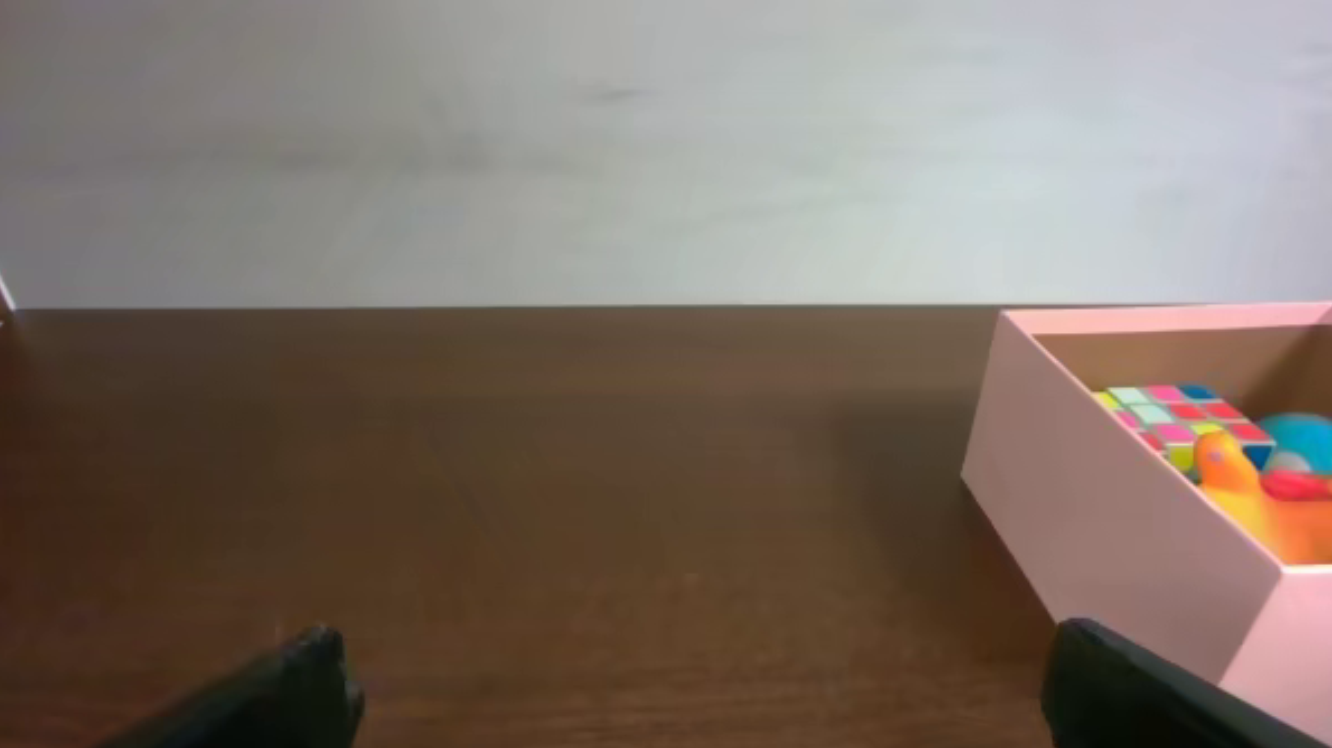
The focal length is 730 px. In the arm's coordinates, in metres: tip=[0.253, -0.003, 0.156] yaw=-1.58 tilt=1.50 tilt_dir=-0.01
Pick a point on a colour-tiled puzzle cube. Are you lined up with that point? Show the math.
Colour-tiled puzzle cube: at (1169, 415)
Going straight down, the gripper lands: below the picture
Gap right in the picture ≈ 0.238 m
Gap up in the picture ≈ 0.249 m
Picture right, in the arm's axes = (cos(yaw), sin(yaw)) = (cos(-1.58), sin(-1.58)) = (-0.009, -1.000)
Picture up, in the arm's axes = (-sin(yaw), cos(yaw)) = (1.000, -0.009)
Move = gap right · picture right + gap up · picture up = 0.238 · (-0.009, -1.000) + 0.249 · (1.000, -0.009) = (0.247, -0.240) m
Target = tip + move = (0.253, -0.003) + (0.247, -0.240) = (0.500, -0.243) m
Length of the move = √(0.247² + (-0.240)²) = 0.344 m
Lined up (within 0.02 m)? 0.344 ≥ 0.02, so no
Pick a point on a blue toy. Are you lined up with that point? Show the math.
Blue toy: at (1315, 437)
Going straight down, the gripper lands: below the picture
Gap right in the picture ≈ 0.296 m
Gap up in the picture ≈ 0.226 m
Picture right, in the arm's axes = (cos(yaw), sin(yaw)) = (cos(-1.58), sin(-1.58)) = (-0.009, -1.000)
Picture up, in the arm's axes = (-sin(yaw), cos(yaw)) = (1.000, -0.009)
Move = gap right · picture right + gap up · picture up = 0.296 · (-0.009, -1.000) + 0.226 · (1.000, -0.009) = (0.223, -0.298) m
Target = tip + move = (0.253, -0.003) + (0.223, -0.298) = (0.476, -0.301) m
Length of the move = √(0.223² + (-0.298)²) = 0.372 m
Lined up (within 0.02 m)? 0.372 ≥ 0.02, so no
